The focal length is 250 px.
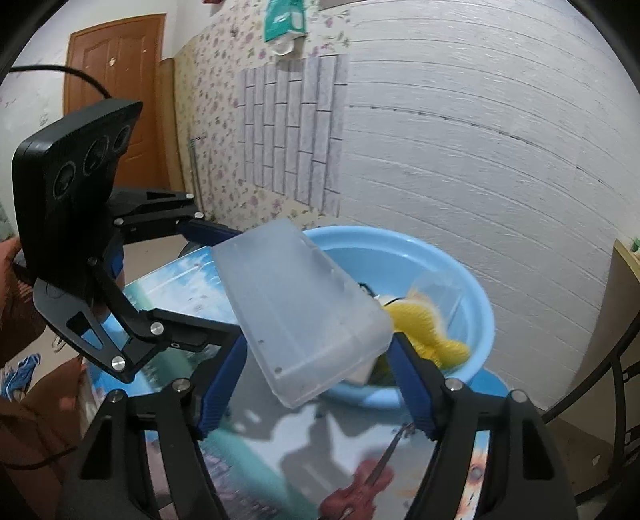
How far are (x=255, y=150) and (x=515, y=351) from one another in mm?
1331

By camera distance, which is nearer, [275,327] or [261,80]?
[275,327]

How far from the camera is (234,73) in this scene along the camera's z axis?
0.873m

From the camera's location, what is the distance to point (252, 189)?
1.167m

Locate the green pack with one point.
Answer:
(285,20)

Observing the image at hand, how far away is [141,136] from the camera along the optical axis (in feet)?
4.580

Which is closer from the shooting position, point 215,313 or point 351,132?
point 215,313

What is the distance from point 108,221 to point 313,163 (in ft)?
2.694

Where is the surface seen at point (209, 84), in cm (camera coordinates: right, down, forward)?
(-63.2, -108.3, 102.8)

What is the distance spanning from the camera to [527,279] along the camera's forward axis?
49.1cm

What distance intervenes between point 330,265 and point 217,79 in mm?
1457

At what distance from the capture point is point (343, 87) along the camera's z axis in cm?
61.7

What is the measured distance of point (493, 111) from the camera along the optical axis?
384 mm

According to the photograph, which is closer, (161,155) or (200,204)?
(200,204)

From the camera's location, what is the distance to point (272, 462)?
6.45 inches

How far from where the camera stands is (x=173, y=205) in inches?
6.32

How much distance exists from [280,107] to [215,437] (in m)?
1.026

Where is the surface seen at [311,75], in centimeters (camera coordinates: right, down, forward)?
(-2.1, -67.7, 65.9)
